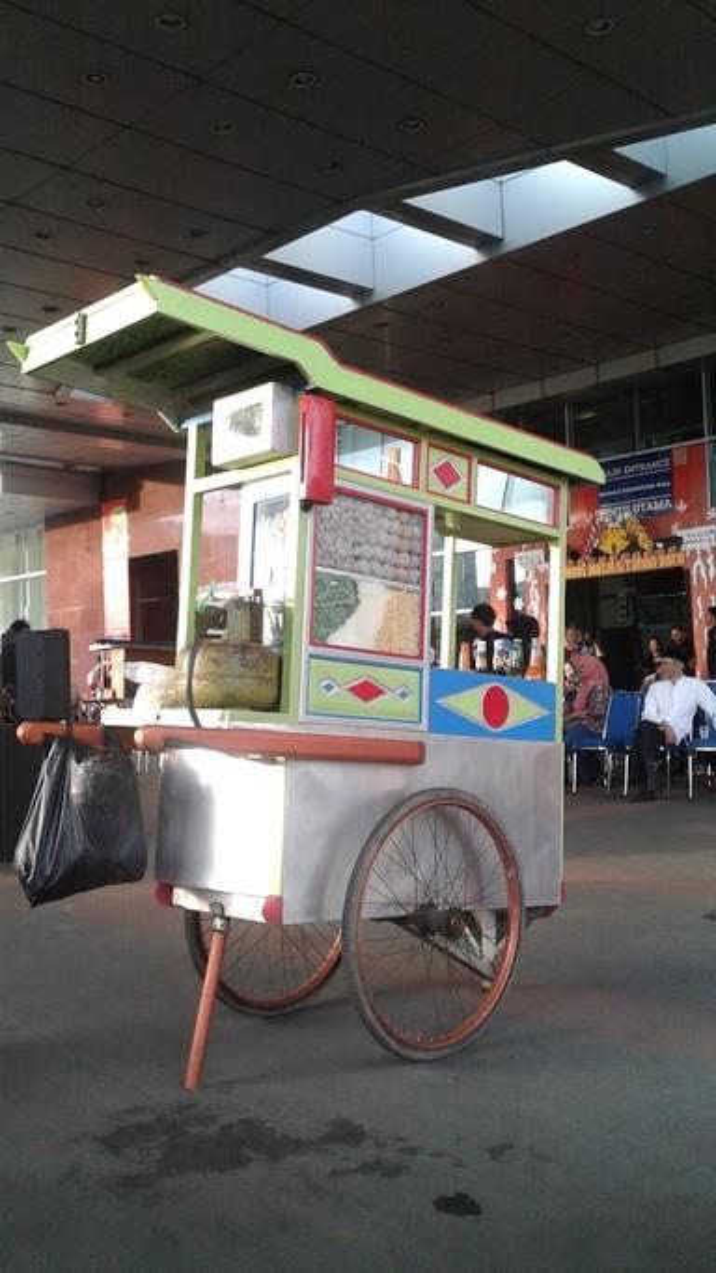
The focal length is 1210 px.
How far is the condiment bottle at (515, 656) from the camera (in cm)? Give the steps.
Edge pixels: (518, 637), (515, 676)
True size ≈ 15.1 cm
Size in pixels = √((518 − 515)² + (676 − 637)²) = 39 px
Distance = focal length × true size / size in pixels = 1210 × 15.1 / 39 = 468.5 cm
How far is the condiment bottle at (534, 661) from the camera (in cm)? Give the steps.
Edge pixels: (537, 637), (534, 680)
True size ≈ 16.6 cm
Size in pixels = √((537 − 534)² + (680 − 637)²) = 43 px
Distance = focal length × true size / size in pixels = 1210 × 16.6 / 43 = 467.1 cm
